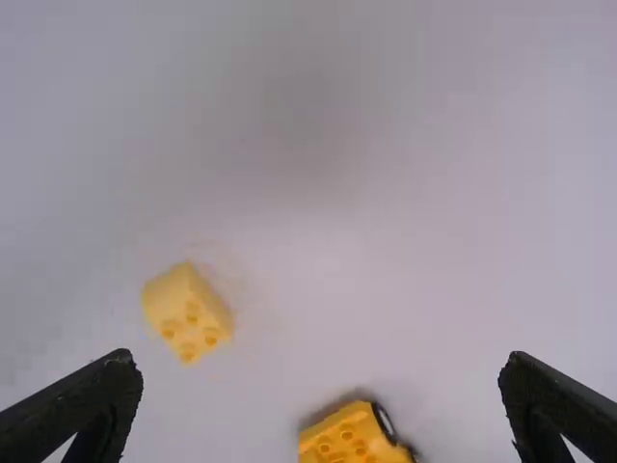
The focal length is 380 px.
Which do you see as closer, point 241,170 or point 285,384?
point 241,170

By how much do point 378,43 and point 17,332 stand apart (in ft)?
0.837

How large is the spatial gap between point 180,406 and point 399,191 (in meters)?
0.192

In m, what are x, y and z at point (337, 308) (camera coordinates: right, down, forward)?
(0.013, 0.044, 0.226)

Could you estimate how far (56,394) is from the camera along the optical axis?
0.068 metres

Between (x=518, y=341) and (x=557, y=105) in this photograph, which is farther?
(x=518, y=341)

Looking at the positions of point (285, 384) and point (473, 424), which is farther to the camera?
point (473, 424)

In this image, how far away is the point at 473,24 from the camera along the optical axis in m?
0.182

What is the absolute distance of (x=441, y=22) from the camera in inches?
7.11

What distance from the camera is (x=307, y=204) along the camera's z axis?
204mm

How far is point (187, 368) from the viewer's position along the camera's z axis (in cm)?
23.2

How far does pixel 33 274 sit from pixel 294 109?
17.0cm

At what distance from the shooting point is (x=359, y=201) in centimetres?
20.6

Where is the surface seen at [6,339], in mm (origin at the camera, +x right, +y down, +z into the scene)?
(-181, 61, 218)

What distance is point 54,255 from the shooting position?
0.669ft

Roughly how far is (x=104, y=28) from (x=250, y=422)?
9.37 inches

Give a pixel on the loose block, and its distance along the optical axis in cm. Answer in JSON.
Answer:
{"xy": [188, 312], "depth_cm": 19.9}

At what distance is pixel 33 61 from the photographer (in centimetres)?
17.4

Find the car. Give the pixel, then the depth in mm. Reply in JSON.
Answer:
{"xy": [352, 439], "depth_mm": 226}
